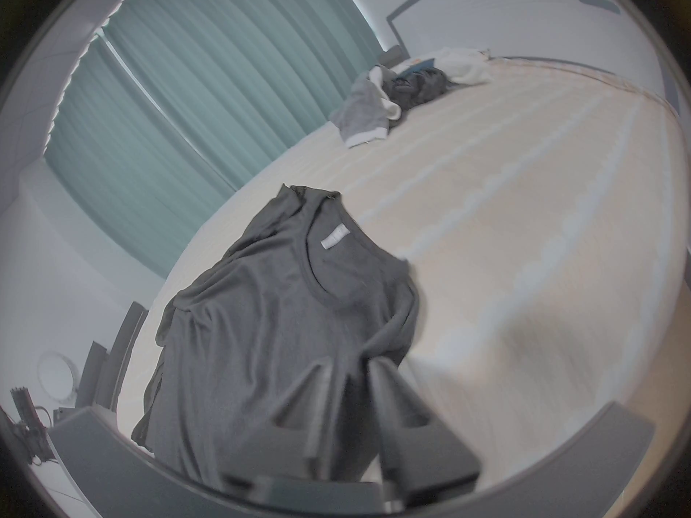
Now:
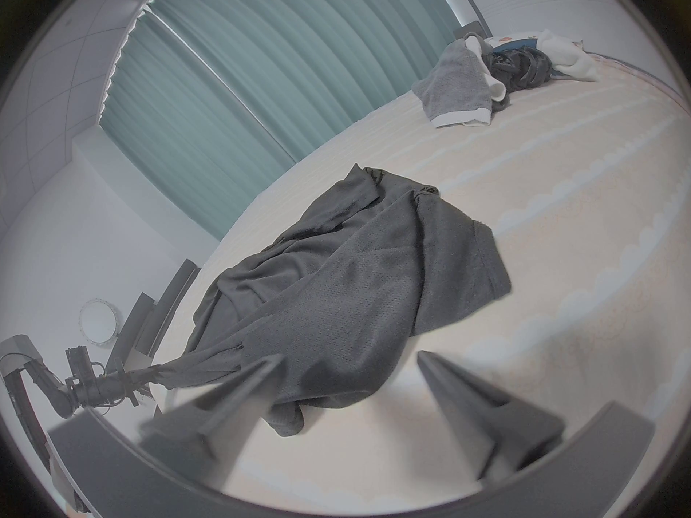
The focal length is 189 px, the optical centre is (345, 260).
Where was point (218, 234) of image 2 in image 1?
[163, 273]
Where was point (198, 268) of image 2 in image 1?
[146, 310]
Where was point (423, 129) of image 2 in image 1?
[338, 150]
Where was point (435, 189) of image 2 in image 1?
[338, 193]
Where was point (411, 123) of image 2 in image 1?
[331, 146]
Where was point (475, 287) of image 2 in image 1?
[358, 244]
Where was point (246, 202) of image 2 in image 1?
[189, 235]
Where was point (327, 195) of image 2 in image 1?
[263, 211]
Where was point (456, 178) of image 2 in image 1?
[354, 183]
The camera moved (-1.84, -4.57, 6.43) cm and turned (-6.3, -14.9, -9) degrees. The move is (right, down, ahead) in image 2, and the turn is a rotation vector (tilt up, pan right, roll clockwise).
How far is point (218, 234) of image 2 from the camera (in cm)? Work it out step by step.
In image 1: (163, 273)
Lens distortion: too large to triangulate
Depth by eye ≈ 226.0 cm
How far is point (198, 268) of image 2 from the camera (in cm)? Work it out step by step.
In image 1: (146, 310)
Lens distortion: too large to triangulate
Depth by eye ≈ 199.9 cm
